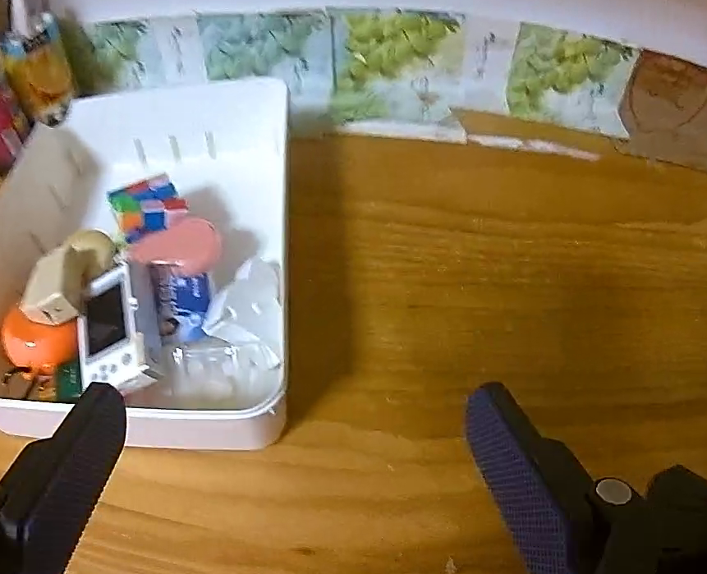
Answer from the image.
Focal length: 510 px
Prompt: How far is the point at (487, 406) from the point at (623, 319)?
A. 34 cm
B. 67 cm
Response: A

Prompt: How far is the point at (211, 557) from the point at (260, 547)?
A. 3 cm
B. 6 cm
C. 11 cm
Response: A

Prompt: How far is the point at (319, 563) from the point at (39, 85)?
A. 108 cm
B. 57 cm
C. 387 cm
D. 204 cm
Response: B

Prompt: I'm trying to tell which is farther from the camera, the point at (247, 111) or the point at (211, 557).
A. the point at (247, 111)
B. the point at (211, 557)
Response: A

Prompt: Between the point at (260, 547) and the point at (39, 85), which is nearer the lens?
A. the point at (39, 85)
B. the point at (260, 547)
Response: B

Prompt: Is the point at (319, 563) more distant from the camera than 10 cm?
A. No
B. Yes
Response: B

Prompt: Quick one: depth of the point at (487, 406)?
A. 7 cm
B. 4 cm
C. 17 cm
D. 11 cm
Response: D

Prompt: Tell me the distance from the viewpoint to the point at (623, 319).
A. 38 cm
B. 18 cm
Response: A

